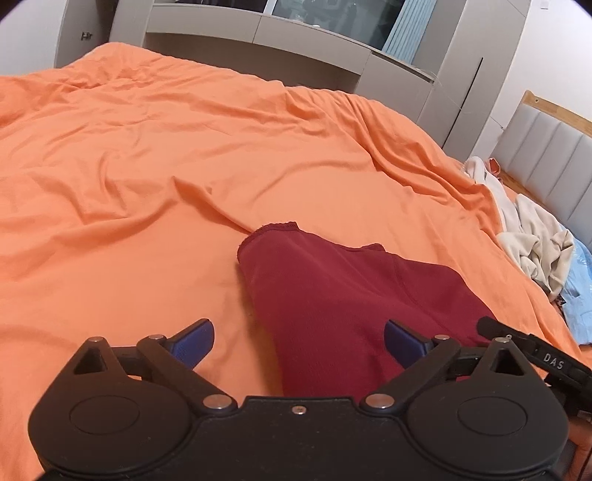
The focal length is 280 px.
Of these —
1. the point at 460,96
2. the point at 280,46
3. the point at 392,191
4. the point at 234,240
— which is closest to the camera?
the point at 234,240

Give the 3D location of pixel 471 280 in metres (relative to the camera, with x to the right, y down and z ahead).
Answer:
(0.275, 0.040, 0.386)

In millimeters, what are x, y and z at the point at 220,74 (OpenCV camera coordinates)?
(-274, -609, 757)

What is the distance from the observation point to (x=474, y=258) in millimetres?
418

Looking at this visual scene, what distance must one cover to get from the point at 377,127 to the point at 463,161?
1.451 metres

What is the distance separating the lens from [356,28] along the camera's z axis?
1.744 m

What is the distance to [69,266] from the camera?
192 mm

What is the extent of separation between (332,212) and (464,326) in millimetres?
252

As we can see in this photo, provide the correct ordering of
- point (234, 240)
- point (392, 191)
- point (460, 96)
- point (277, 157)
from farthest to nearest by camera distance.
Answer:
point (460, 96) > point (392, 191) > point (277, 157) > point (234, 240)

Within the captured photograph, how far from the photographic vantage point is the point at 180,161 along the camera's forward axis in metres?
0.384

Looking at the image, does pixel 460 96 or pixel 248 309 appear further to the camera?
pixel 460 96

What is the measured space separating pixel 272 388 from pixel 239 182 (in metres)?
0.296

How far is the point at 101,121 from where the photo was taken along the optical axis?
43.7 cm

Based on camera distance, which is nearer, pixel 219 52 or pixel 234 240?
pixel 234 240

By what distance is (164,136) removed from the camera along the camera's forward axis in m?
0.450

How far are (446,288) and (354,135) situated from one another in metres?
0.564

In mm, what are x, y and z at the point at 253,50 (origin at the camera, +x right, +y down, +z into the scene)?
(-286, -1222, 1295)

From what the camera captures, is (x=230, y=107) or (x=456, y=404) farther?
(x=230, y=107)

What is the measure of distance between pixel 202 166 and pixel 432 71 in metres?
1.782

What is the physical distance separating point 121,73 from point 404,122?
98.0cm

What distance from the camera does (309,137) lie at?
0.658 m

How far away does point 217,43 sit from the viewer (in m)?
1.247

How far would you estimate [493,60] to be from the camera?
119.8 centimetres
